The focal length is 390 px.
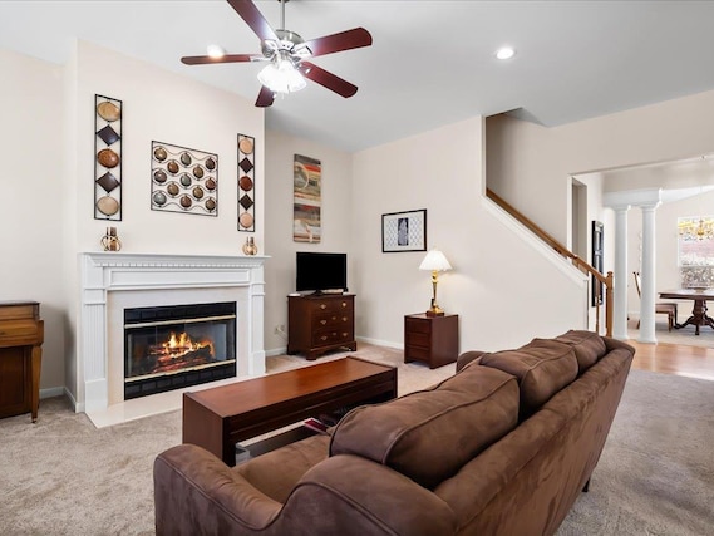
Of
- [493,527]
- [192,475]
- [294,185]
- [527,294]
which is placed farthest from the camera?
[294,185]

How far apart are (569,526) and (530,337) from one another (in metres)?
2.89

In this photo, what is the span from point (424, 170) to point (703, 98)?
9.64 feet

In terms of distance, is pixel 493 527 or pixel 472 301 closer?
pixel 493 527

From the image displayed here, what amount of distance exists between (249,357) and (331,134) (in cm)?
308

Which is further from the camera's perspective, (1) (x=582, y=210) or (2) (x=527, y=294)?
(1) (x=582, y=210)

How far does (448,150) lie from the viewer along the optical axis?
501cm

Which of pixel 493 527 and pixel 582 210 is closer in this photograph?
pixel 493 527

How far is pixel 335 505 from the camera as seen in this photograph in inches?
26.6

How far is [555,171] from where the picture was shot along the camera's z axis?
4.95 meters

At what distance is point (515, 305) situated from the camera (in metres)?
4.51

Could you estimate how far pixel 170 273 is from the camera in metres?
3.54

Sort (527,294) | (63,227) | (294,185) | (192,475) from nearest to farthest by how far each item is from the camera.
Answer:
(192,475), (63,227), (527,294), (294,185)

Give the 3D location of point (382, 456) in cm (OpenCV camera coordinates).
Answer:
(5, 37, 77)

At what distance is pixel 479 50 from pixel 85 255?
3571 mm

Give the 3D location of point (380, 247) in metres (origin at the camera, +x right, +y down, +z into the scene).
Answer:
(0.35, -0.30, 5.78)

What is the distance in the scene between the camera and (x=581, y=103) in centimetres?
427

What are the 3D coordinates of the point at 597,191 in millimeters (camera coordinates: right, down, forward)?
(4072, -1294, 6627)

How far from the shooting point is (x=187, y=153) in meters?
3.70

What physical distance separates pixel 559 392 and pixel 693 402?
309 cm

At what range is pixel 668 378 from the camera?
4029mm

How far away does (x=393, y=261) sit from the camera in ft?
18.5

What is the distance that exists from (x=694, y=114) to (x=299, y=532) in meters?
5.30
